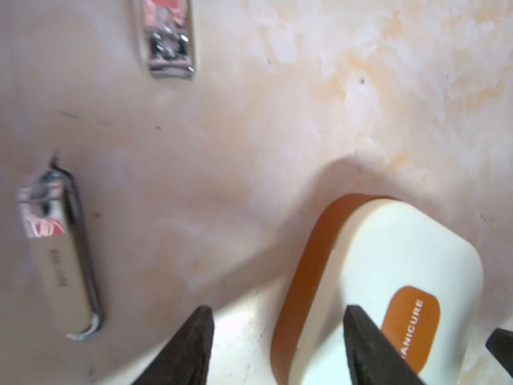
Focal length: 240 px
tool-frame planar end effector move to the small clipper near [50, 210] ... 70 millimeters left, 47 millimeters up
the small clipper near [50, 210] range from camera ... 74 millimeters
